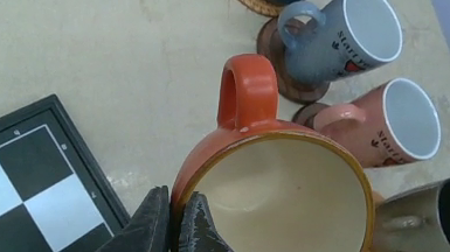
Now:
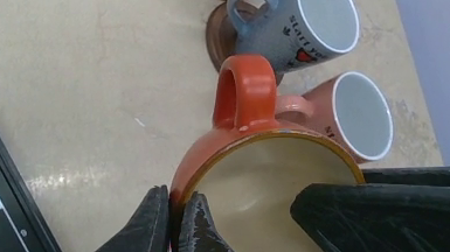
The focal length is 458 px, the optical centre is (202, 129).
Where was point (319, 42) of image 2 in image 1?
[367, 54]
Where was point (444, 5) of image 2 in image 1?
out of view
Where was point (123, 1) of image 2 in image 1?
[182, 28]
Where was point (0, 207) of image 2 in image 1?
[101, 221]
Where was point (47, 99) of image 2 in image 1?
[127, 123]
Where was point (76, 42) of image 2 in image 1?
[146, 69]
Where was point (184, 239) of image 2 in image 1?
on the gripper
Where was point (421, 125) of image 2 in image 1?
out of view
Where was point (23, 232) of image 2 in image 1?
hidden
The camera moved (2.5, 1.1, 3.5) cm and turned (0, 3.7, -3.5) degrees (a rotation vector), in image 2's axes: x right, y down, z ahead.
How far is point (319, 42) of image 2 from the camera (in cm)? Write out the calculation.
Match in image 1: (367, 54)
Lens distortion: small
With the camera's turn undone = (367, 54) rotated by (0, -3.7, 3.5) degrees = (338, 65)
Shift in y = 65 - 42 = 23 px
Pixels from centre = 65 - 129 = -64 px
Depth = (focal length × move down - pixels from centre × move ahead) / shift = (458 × 1.1 - (-64) × 3.5) / 23 = (503.8 - (-224)) / 23 = 727.8 / 23 = 31.6 cm
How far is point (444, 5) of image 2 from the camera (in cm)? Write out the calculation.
Match in image 1: out of view, so can't triangulate
Depth by eye ≈ 58.6 cm
